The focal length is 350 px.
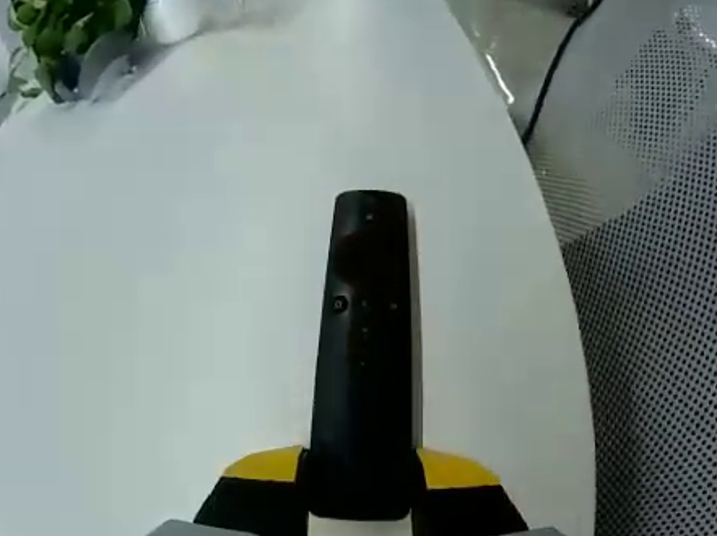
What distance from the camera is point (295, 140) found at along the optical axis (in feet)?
0.76

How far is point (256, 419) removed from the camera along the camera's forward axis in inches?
5.56

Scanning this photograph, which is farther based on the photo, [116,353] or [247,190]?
[247,190]

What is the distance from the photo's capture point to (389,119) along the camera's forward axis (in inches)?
9.38

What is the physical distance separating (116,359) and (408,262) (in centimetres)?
16.9

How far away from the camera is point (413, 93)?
0.843ft

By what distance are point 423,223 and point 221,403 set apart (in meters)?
0.14

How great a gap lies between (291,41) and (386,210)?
313 millimetres

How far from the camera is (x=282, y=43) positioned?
1.103ft

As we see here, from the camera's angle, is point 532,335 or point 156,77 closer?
point 532,335

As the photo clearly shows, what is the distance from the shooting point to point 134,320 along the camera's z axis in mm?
167

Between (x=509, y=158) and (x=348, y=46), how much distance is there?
0.23 m

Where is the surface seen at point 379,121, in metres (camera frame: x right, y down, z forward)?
(0.015, -0.109, 0.237)

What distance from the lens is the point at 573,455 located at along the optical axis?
12.1 cm

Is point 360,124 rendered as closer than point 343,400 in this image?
No

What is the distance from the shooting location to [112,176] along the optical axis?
0.23 meters

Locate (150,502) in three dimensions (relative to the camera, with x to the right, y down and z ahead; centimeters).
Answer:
(-10.5, 11.7, 11.8)

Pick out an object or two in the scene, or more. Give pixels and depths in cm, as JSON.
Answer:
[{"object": "white table", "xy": [117, 315], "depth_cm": 16.9}, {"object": "remote", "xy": [365, 350], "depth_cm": 12.6}]
